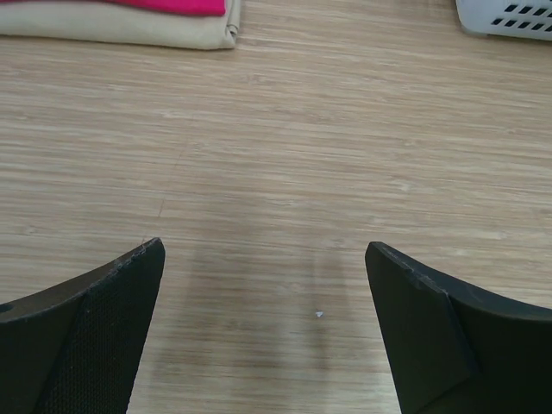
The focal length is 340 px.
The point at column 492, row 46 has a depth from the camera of 0.267 metres.
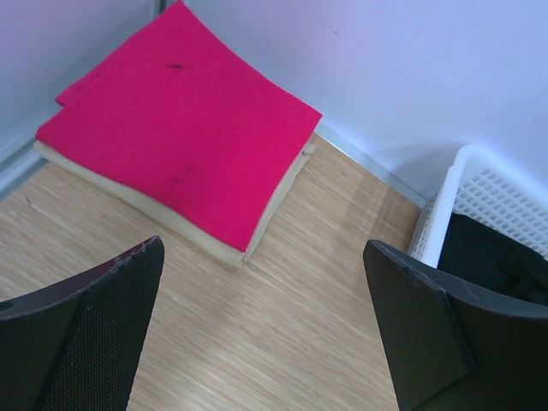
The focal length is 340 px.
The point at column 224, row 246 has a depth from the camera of 0.340 metres.
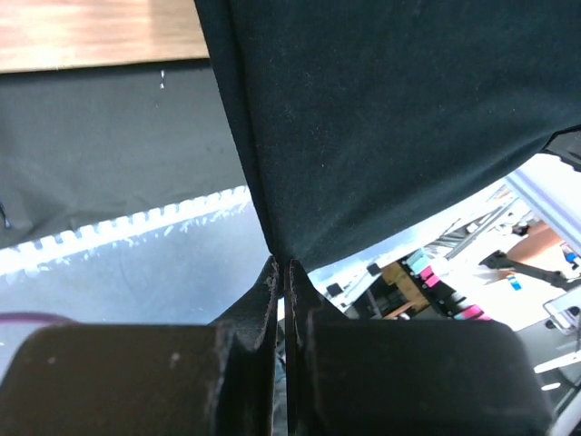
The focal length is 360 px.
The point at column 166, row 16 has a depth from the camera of 0.155 metres.
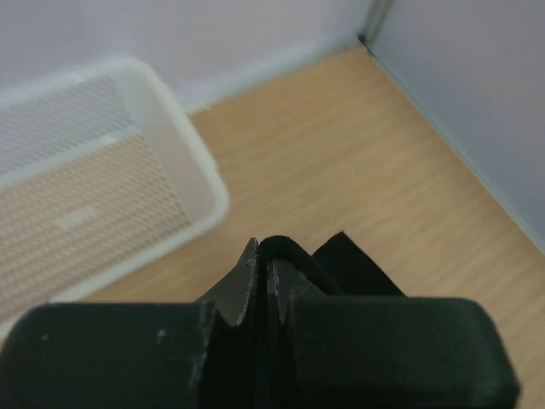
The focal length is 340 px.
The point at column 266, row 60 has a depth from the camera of 0.575 metres.
